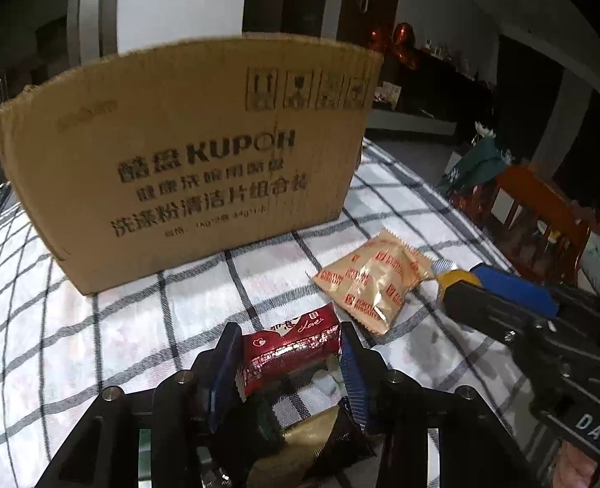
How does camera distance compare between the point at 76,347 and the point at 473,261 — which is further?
the point at 473,261

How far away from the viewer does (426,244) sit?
230 millimetres

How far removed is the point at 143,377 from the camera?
4.52 inches

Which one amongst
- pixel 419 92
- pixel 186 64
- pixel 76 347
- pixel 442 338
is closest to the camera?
pixel 186 64

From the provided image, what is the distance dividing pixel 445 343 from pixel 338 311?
0.086 m

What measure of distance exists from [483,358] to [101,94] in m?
0.287

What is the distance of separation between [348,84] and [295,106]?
1.49 inches

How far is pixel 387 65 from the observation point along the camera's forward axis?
1995 mm

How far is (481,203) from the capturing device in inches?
15.74

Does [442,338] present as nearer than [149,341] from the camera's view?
No

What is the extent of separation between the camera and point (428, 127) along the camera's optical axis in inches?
97.83

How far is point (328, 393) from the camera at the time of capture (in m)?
0.127

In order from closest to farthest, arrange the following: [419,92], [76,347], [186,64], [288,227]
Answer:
[186,64] → [76,347] → [288,227] → [419,92]

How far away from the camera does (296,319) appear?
11.7 centimetres

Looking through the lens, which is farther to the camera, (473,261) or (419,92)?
(419,92)

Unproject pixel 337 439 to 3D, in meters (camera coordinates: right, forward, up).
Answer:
(0.020, 0.101, -0.097)

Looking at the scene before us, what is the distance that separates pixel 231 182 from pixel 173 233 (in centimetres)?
5.0

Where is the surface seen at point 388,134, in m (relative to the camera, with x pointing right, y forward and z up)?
(0.965, 2.481, 1.193)

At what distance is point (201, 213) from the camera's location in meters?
0.152

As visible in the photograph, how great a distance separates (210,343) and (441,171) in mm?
2548

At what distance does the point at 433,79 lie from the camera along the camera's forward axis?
2.229 meters

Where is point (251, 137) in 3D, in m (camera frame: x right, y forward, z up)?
(-0.026, 0.132, 0.059)

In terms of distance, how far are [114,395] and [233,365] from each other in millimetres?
49
